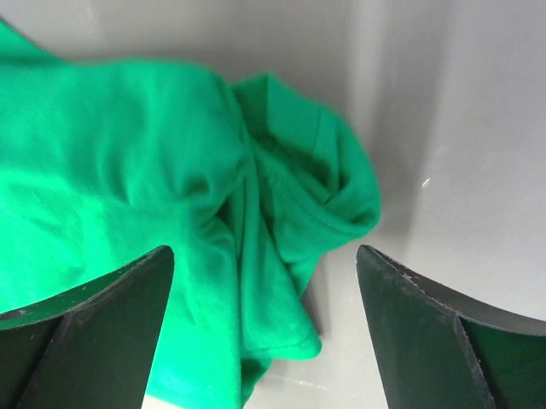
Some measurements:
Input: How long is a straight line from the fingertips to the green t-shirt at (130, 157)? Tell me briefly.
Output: Distance from the fingertips to the green t-shirt: 6.8 cm.
